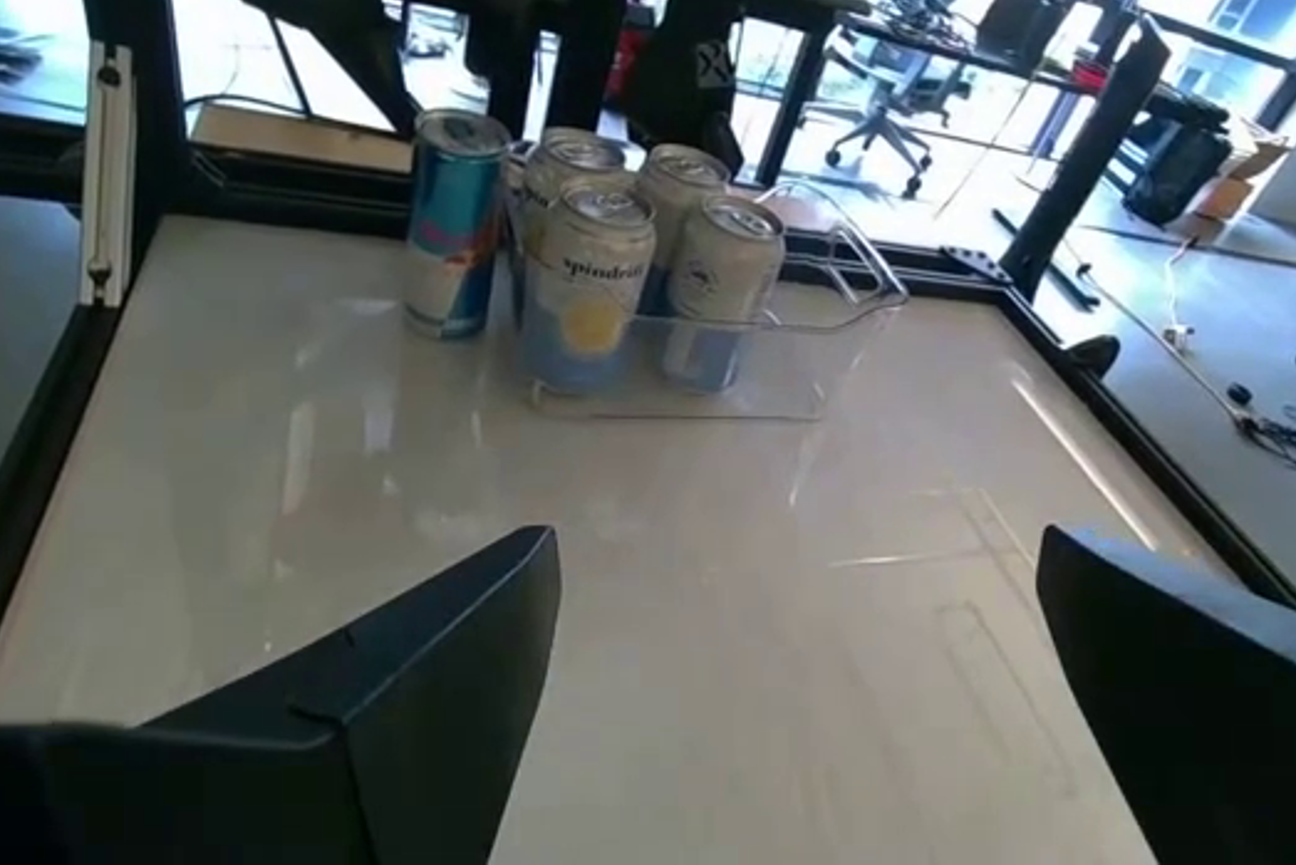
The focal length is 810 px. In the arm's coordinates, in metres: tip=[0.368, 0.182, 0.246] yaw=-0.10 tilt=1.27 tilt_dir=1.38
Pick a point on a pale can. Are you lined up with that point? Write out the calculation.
Pale can: pixel (581, 288)
Where the gripper would land if it went straight down: below the image
Error right in the image ≈ -0.054 m
Error up in the image ≈ 0.324 m
Image right, in the arm's axes = (cos(yaw), sin(yaw)) = (cos(-0.10), sin(-0.10)) = (0.995, -0.100)
Image up, in the arm's axes = (-sin(yaw), cos(yaw)) = (0.100, 0.995)
Move = error right * image right + error up * image up = -0.054 * (0.995, -0.100) + 0.324 * (0.100, 0.995) = (-0.021, 0.328) m
Goal = tip + move = (0.368, 0.182) + (-0.021, 0.328) = (0.347, 0.510) m
Length of the move = sqrt((-0.021)^2 + 0.328^2) = 0.329 m
Lined up (within 0.02 m)? 0.329 >= 0.02, so no
